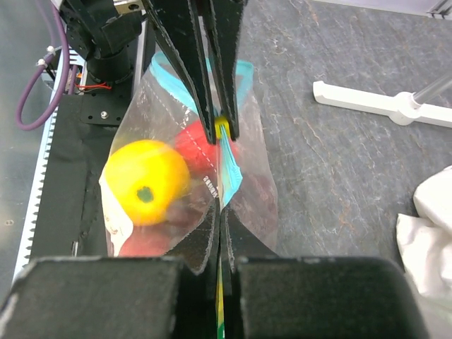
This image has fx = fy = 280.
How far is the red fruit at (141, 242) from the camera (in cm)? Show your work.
Physical size ≈ 3.3 cm
Opposite edges: (125, 242), (169, 242)
Size in the image = 169 − 125 = 44 px
Depth = focal length × physical size ÷ size in the image = 280 × 3.3 ÷ 44 = 21.0 cm
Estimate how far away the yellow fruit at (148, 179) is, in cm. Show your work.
Physical size ≈ 6.0 cm
Opposite edges: (118, 200), (182, 158)
Size in the image = √((182 − 118)² + (200 − 158)²) = 77 px
Depth = focal length × physical size ÷ size in the image = 280 × 6.0 ÷ 77 = 21.8 cm
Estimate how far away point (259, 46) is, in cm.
52.1
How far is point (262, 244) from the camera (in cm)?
8.9
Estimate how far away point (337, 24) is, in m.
0.582
